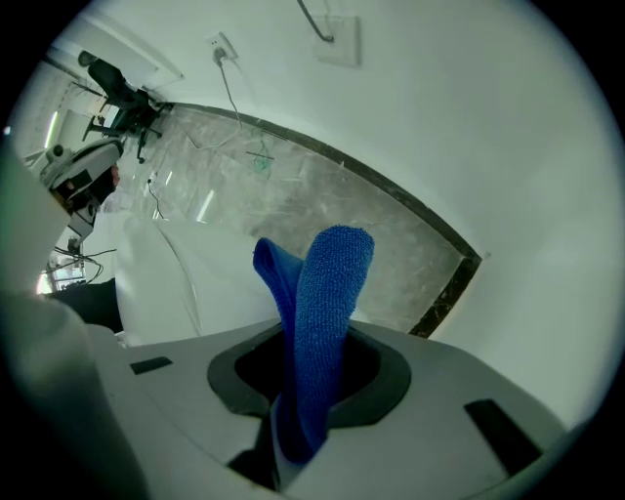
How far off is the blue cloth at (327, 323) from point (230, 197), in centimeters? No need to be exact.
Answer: About 71 cm
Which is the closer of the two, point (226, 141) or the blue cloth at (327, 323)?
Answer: The blue cloth at (327, 323)
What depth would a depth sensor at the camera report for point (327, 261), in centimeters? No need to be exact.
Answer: About 8 cm
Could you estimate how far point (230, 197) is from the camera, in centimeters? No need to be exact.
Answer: About 60 cm
